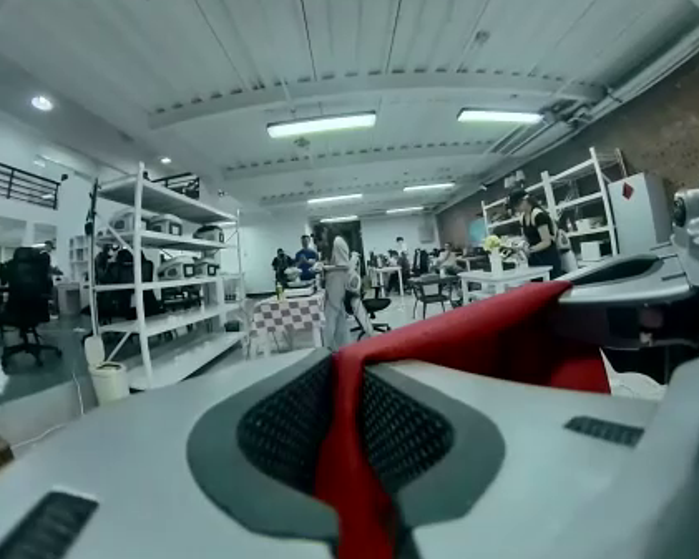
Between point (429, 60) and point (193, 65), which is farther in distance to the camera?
point (429, 60)

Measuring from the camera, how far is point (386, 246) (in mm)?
6043

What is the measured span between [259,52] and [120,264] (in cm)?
272.3

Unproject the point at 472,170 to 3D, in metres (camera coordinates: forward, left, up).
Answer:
(4.764, -2.701, 2.273)

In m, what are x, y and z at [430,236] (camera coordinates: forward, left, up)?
(5.963, -2.012, 1.020)

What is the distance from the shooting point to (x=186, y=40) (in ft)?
4.025

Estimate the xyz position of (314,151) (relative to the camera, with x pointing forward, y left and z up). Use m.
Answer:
(3.866, 0.596, 2.171)

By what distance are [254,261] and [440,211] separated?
468.9cm

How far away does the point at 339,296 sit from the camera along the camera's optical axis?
2674 millimetres

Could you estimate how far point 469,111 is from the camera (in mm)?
2387

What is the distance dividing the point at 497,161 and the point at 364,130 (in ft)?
10.357

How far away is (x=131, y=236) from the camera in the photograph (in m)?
1.691

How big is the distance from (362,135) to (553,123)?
3.077 meters

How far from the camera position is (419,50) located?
1.760 metres

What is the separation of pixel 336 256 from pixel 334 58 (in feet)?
6.649

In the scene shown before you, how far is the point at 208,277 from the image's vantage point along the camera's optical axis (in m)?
2.713

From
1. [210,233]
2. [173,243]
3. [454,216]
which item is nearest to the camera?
[173,243]

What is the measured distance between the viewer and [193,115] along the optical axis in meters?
2.061

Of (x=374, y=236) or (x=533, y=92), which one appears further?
(x=374, y=236)

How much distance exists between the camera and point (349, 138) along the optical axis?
354.8 cm

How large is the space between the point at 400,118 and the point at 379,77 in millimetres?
1074

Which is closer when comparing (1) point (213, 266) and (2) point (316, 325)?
(2) point (316, 325)

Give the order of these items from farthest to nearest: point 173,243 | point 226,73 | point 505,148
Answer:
point 505,148 → point 173,243 → point 226,73
